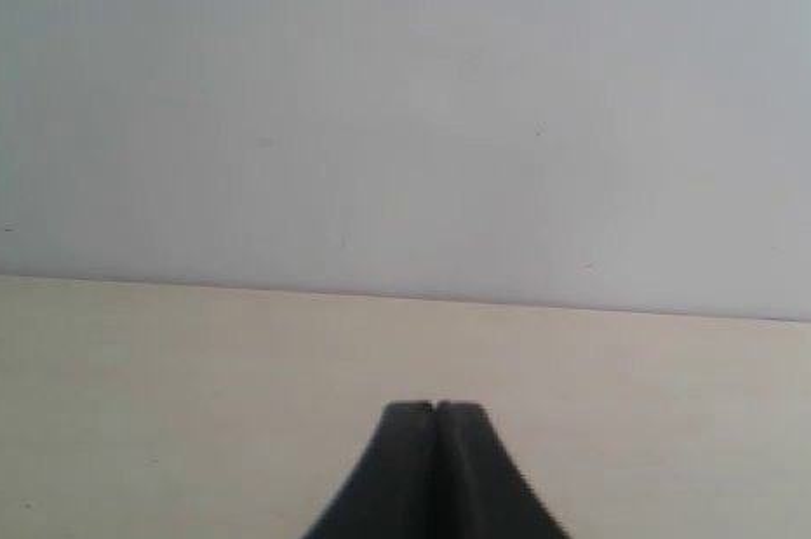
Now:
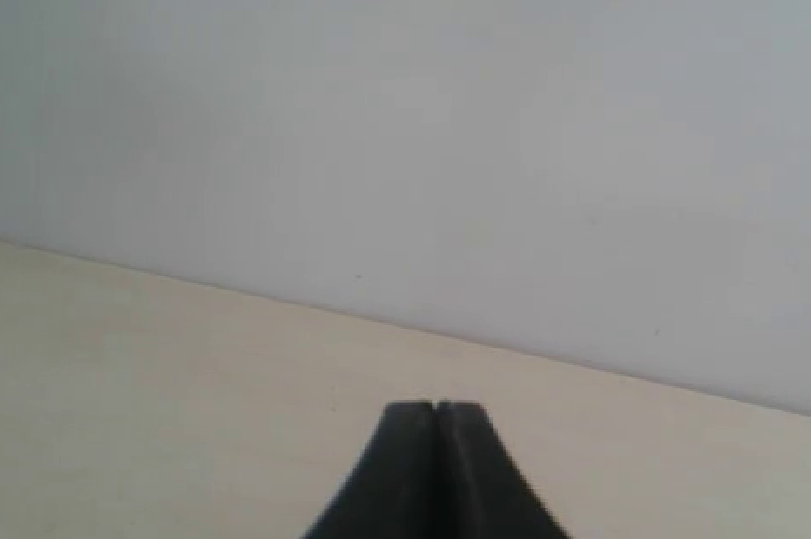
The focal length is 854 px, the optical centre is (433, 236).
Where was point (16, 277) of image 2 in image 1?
out of view
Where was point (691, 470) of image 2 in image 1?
[384, 373]
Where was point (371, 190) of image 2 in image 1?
[9, 134]
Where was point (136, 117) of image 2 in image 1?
out of view
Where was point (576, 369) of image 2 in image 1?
[271, 296]
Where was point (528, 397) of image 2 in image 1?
[219, 332]
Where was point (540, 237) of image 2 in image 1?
[213, 167]
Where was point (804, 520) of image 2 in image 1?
[486, 398]
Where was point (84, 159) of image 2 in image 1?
out of view
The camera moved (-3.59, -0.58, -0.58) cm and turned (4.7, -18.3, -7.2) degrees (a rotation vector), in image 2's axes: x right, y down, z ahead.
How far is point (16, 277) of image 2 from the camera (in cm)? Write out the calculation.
Same point in image 1: out of view, so can't triangulate
Depth by eye ≈ 66.1 cm
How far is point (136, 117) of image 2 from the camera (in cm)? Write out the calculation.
Same point in image 1: out of view, so can't triangulate
Depth by eye ≈ 67.6 cm
